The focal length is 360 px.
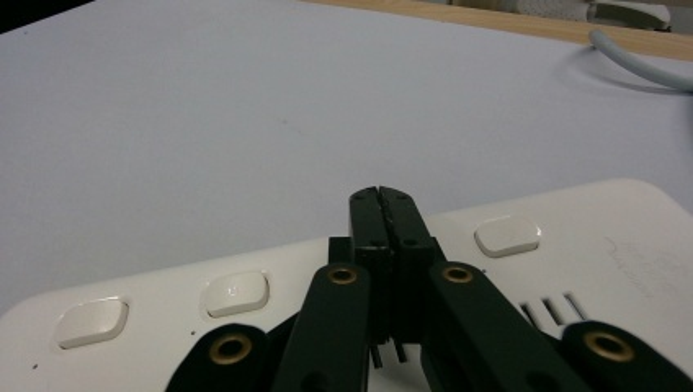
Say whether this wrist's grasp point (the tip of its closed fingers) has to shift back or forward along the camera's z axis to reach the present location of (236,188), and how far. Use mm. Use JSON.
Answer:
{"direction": "forward", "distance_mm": 64}

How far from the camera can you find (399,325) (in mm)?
75

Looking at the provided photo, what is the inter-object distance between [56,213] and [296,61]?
0.180 metres

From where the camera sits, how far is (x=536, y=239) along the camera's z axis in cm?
10.7

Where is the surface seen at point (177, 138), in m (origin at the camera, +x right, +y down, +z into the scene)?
(-0.101, -0.034, 0.212)

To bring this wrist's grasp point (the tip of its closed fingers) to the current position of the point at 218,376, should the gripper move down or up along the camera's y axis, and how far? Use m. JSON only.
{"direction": "down", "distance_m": 0.020}

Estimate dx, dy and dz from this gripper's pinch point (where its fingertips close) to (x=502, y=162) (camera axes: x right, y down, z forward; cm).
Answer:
(6.8, -2.3, 6.0)

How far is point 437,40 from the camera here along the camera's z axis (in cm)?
27.3

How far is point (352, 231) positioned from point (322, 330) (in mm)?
31

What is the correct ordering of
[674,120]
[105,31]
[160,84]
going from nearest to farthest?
[674,120] → [160,84] → [105,31]

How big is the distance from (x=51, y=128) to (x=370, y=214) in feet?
0.824

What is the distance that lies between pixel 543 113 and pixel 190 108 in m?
0.217

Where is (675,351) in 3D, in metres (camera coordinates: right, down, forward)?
(0.078, 0.037, 0.084)

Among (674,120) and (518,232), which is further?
(674,120)

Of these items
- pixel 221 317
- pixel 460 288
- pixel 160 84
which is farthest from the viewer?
pixel 160 84

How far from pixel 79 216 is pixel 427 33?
0.265 meters

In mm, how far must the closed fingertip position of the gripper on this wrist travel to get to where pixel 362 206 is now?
20

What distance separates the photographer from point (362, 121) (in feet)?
0.679

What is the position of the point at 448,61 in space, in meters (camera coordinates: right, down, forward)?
(0.072, -0.094, 0.248)

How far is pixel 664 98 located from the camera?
19.7 centimetres

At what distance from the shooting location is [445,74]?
0.236 meters

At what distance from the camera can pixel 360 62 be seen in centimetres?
25.7

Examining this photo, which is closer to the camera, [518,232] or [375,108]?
[518,232]

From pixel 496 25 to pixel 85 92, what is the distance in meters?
0.345

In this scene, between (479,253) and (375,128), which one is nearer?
(479,253)

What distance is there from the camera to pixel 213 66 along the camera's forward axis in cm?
27.6

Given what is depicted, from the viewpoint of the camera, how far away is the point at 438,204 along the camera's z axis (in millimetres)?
158
